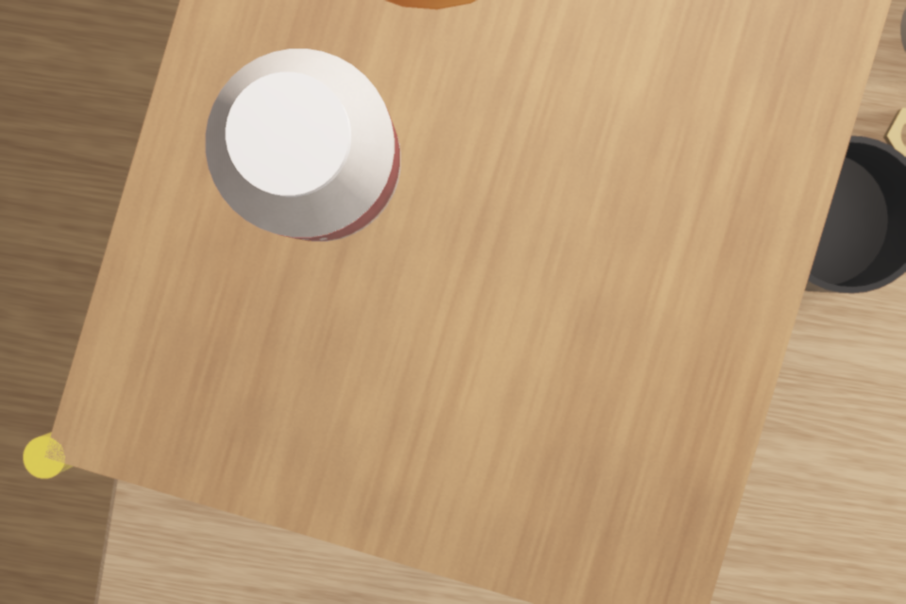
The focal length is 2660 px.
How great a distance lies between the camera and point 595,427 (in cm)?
79.5

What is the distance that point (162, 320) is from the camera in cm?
79.5

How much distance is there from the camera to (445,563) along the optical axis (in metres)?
0.795

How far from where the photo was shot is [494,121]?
794 millimetres

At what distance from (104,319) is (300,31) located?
0.104m

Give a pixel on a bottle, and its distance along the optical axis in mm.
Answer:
[303,146], 646 mm

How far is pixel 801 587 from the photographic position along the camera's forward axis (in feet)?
4.208

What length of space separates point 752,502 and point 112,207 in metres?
1.028

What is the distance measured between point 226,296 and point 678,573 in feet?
0.521

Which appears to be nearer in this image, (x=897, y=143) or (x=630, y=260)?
(x=630, y=260)

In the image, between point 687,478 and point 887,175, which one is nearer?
point 687,478

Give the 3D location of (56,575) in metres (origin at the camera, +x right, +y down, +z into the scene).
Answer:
(-0.329, 0.227, 2.204)

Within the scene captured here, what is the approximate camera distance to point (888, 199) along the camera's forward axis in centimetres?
126.5

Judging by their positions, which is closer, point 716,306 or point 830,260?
point 716,306

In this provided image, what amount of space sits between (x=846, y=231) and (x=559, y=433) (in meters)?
0.512

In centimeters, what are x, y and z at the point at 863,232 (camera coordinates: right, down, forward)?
(19.7, -3.3, 127.7)

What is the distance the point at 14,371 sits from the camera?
2.203m

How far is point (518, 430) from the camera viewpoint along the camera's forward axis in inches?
31.30
